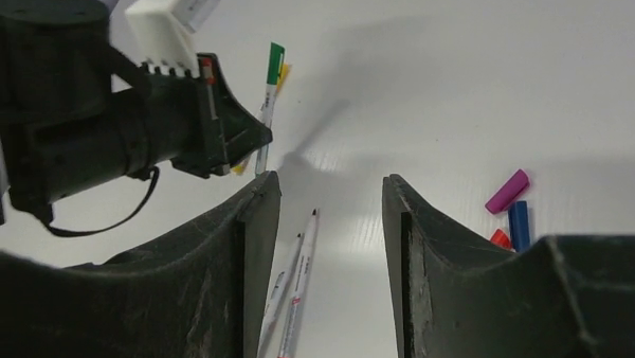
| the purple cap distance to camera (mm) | 331 |
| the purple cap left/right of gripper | right |
